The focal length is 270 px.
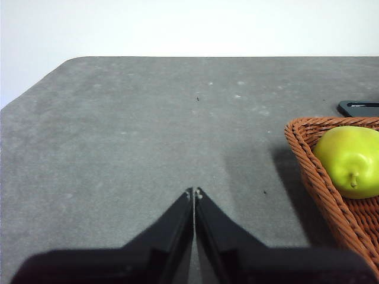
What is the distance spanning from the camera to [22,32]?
691 millimetres

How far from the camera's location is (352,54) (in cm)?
76.2

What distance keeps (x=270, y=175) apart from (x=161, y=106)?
9.70 inches

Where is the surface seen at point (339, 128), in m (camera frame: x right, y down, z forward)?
(0.144, -0.014, 0.269)

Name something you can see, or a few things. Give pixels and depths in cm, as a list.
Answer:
- basket (322, 183): 22.1 cm

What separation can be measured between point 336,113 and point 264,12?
1.245 ft

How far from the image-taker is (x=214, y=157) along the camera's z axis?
0.36m

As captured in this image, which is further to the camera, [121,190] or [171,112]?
[171,112]

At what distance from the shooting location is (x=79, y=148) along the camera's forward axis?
37.5 cm

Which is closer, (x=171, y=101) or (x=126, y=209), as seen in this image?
(x=126, y=209)

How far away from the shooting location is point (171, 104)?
0.49m

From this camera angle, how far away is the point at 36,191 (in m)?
0.30

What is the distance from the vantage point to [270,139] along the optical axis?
0.40 meters

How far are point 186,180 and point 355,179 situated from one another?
172 mm

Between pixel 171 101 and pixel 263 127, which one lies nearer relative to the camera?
pixel 263 127

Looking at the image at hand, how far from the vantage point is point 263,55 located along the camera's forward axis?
0.76 metres

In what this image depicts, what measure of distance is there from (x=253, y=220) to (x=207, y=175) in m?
0.08

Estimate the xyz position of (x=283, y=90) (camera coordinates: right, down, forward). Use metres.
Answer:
(0.183, -0.105, 0.549)
